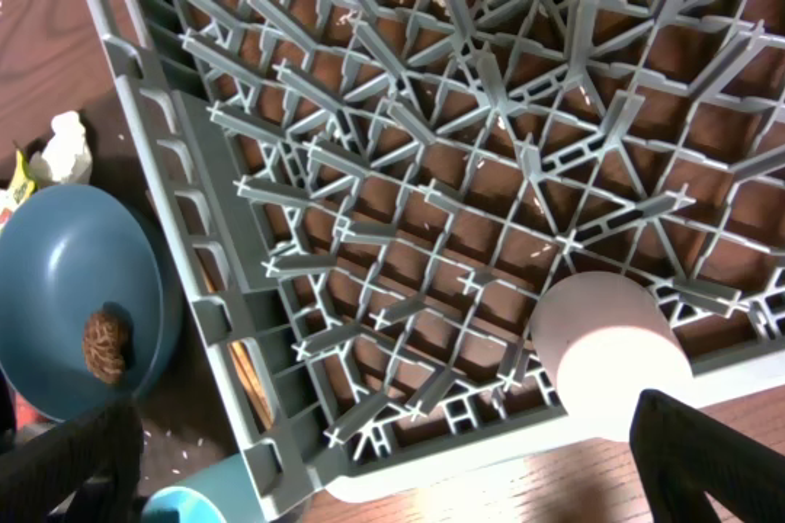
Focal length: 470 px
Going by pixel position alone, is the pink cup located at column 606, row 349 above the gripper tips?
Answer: yes
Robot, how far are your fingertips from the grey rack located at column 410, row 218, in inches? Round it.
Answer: roughly 10 in
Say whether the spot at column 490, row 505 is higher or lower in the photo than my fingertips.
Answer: lower
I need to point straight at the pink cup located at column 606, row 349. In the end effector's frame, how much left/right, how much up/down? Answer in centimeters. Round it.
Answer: right: 10 cm, down: 5 cm
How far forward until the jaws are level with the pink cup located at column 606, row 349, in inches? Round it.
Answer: roughly 4 in
